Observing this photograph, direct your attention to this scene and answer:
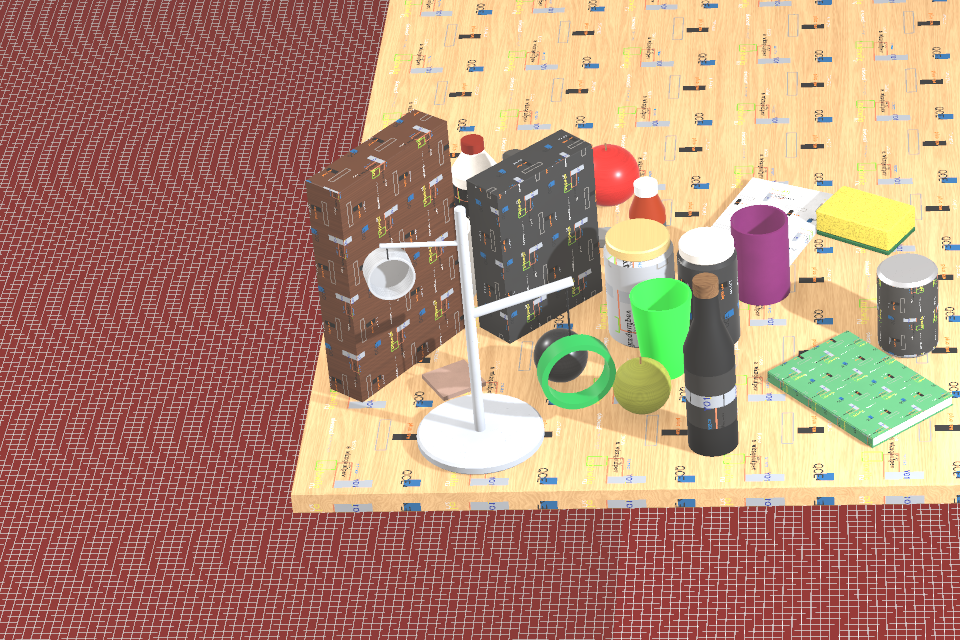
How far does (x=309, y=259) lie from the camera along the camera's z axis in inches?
248.54

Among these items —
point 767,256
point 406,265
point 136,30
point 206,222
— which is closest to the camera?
point 406,265

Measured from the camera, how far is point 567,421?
14.471 feet

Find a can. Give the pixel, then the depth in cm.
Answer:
[907, 305], 441.8 cm

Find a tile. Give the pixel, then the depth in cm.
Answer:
(450, 380), 449.1 cm

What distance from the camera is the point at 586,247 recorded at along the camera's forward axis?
4586mm

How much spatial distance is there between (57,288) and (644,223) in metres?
2.024

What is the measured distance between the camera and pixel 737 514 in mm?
5617

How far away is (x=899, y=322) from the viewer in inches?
174.61

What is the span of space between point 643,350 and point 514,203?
0.238 m

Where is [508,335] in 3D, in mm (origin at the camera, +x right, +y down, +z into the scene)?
(35, 19, 4551)

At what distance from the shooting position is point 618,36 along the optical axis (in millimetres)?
5179

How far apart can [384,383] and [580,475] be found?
1.033 ft

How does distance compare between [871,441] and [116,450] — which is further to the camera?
[116,450]

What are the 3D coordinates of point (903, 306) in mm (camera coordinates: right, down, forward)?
(511, -16, 4420)

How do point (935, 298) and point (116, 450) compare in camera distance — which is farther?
point (116, 450)

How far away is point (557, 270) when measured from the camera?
456.5 cm

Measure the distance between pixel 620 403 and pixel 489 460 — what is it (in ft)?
0.596

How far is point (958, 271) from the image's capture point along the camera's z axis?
4.616m
